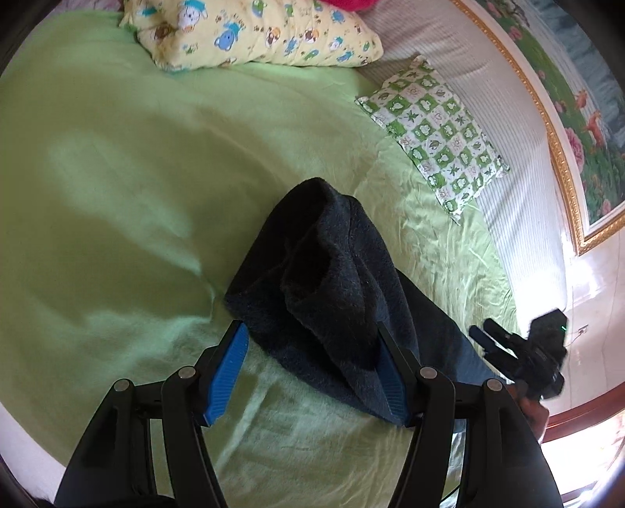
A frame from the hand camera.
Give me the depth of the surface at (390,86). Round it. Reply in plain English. 39 cm.
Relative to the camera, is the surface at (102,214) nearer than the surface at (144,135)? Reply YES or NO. YES
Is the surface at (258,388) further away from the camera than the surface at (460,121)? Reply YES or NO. NO
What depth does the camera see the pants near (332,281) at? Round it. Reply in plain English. Maybe 10 cm.
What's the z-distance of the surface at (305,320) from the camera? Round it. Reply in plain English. It's about 10 cm away.
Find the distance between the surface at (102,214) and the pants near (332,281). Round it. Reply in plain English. They're about 12 cm apart.
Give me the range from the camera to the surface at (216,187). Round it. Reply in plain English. Roughly 14 cm.
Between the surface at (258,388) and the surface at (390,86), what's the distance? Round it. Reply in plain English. roughly 56 cm
